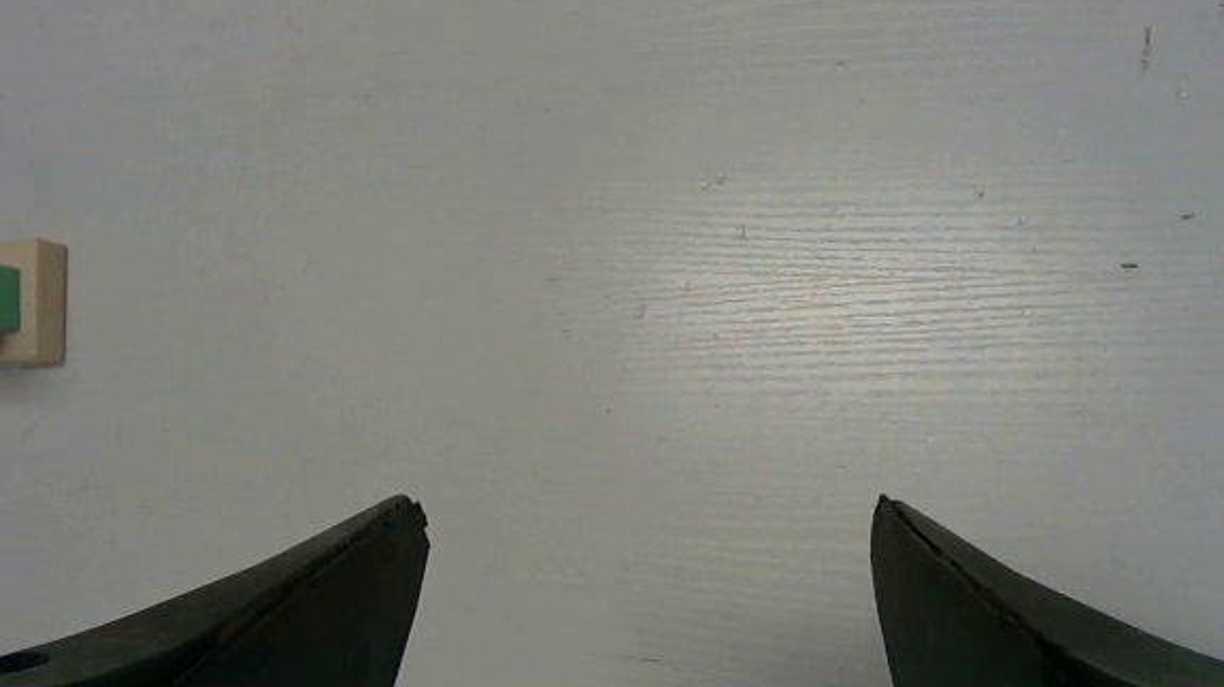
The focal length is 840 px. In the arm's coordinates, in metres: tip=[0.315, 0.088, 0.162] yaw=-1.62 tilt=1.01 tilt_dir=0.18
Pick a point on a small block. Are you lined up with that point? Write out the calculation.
Small block: at (35, 341)
Spot straight below the gripper: (807, 509)
Offset right in the image: about -0.374 m
Offset up in the image: about 0.076 m
Image right, in the arm's axes = (cos(yaw), sin(yaw)) = (cos(-1.62), sin(-1.62)) = (-0.049, -0.999)
Image up, in the arm's axes = (-sin(yaw), cos(yaw)) = (0.999, -0.049)
Move = offset right * image right + offset up * image up = -0.374 * (-0.049, -0.999) + 0.076 * (0.999, -0.049) = (0.094, 0.370) m
Target = tip + move = (0.315, 0.088) + (0.094, 0.370) = (0.409, 0.458) m
Length of the move = sqrt(0.094^2 + 0.370^2) = 0.382 m
Lined up (within 0.02 m)? 0.382 >= 0.02, so no
